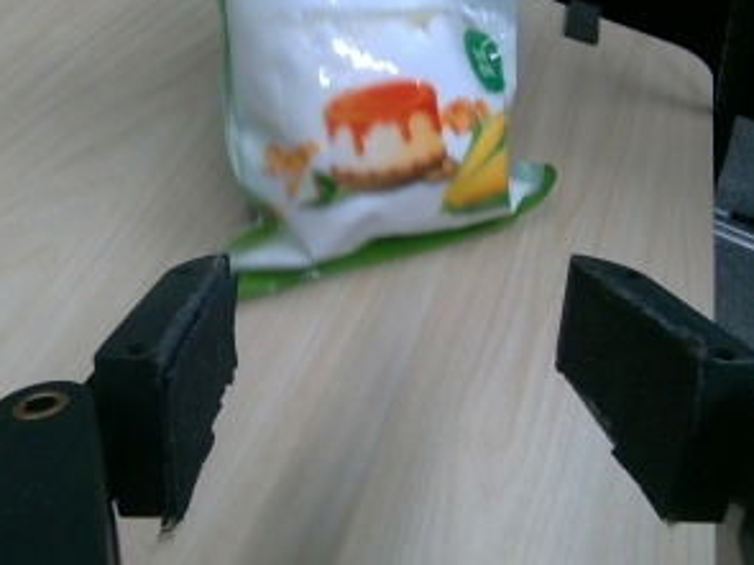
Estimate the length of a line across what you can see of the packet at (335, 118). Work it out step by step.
True span ≈ 9.5 cm
Endpoints: (227, 124), (508, 110)
Span in the image = √((508 − 227)² + (124 − 110)²) = 281 px
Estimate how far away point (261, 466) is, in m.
0.16
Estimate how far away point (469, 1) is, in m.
0.19
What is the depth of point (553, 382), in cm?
19.0
